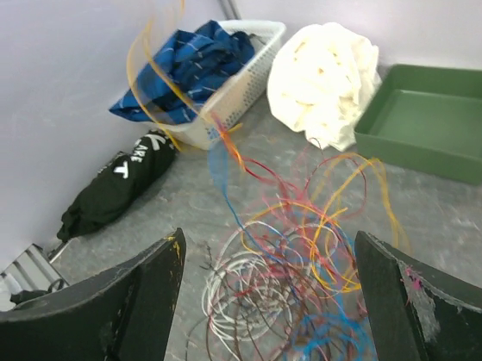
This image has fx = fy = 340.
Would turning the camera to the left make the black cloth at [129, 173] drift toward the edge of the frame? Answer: No.
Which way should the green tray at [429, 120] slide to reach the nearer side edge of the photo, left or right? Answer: Right.
